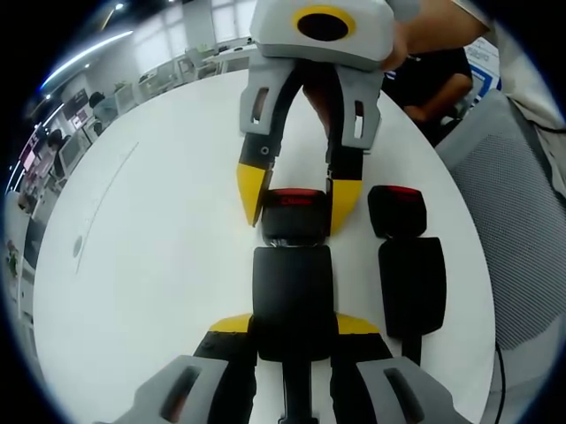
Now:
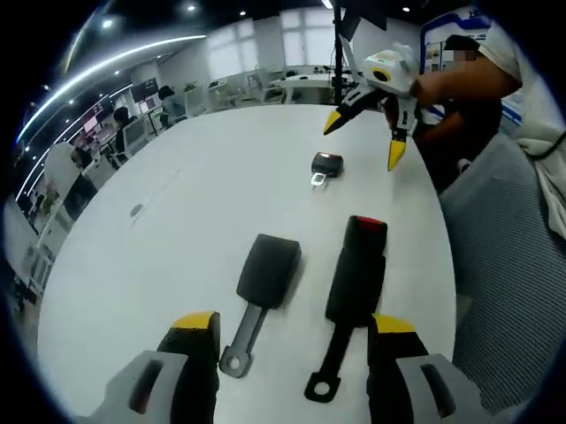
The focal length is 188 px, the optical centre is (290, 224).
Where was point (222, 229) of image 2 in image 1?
[191, 257]
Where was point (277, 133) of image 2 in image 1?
[227, 102]
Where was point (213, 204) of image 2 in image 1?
[165, 218]
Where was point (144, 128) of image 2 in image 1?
[80, 144]
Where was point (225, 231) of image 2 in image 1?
[198, 260]
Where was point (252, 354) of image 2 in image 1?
[317, 419]
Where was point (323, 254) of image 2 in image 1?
[358, 258]
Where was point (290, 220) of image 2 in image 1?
hidden
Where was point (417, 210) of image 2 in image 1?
[429, 171]
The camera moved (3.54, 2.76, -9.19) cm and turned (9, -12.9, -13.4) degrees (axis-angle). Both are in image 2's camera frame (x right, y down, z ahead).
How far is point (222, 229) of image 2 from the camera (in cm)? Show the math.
Same point in image 1: (191, 257)
Lens distortion: too large to triangulate
Depth by eye ~ 24.3 cm
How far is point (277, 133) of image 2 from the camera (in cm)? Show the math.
Same point in image 1: (227, 102)
Lens distortion: too large to triangulate
Depth by eye ~ 44.4 cm
